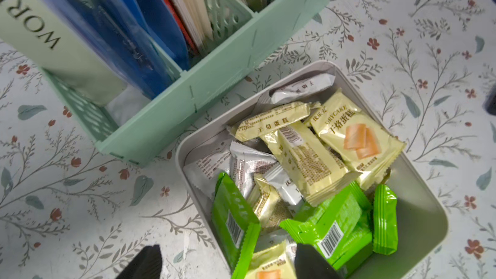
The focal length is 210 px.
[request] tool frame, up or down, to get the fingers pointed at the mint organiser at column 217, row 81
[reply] Up
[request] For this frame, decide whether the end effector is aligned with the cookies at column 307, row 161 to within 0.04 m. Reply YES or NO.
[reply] NO
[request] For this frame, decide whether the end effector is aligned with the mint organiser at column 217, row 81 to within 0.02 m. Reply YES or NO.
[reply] NO
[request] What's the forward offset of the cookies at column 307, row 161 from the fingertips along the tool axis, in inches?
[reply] Roughly 3.5 in
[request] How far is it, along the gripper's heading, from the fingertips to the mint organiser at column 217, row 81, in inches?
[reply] Roughly 6.0 in
